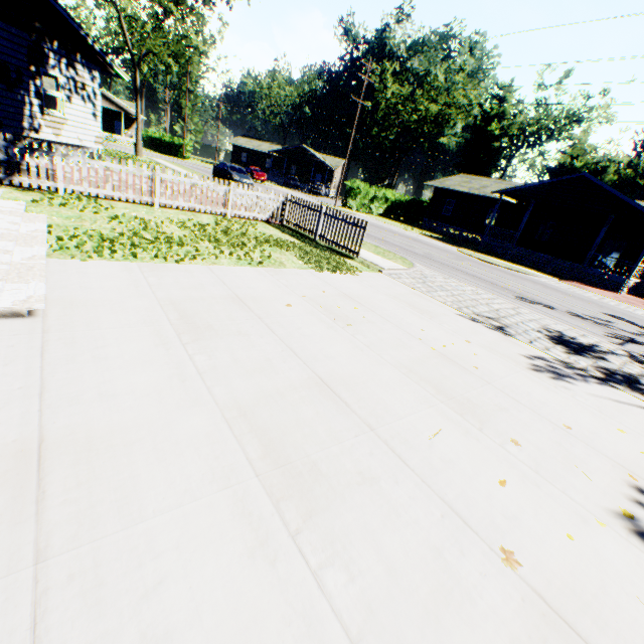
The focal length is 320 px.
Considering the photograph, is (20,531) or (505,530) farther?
(505,530)

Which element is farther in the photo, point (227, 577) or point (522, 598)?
point (522, 598)

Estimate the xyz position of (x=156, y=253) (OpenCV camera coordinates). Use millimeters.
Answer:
(-3313, -1380, 6445)

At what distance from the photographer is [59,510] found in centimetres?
190

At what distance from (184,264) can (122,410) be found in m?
4.27

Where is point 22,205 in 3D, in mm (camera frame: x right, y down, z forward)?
(-5640, -2190, 6066)

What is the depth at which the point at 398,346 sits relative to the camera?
17.0 feet

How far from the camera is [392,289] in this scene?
8.42 metres

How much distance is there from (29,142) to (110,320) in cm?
843

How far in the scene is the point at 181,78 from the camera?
78438 mm

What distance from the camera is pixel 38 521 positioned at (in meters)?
1.82

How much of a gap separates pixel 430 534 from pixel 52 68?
66.1 ft

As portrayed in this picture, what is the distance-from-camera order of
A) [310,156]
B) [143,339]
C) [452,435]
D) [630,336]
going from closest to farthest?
[452,435] → [143,339] → [630,336] → [310,156]

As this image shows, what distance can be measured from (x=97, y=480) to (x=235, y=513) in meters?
0.93

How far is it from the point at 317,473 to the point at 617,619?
7.00ft

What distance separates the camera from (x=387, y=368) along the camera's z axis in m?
4.43

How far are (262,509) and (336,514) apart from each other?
53cm

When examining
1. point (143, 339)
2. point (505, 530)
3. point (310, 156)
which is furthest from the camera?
point (310, 156)

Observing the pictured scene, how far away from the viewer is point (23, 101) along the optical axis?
12586 millimetres

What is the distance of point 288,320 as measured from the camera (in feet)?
16.7

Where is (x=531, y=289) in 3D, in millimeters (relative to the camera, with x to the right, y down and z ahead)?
(9122, -1422, 14000)

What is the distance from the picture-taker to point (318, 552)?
2.03 meters

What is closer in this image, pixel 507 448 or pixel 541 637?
pixel 541 637
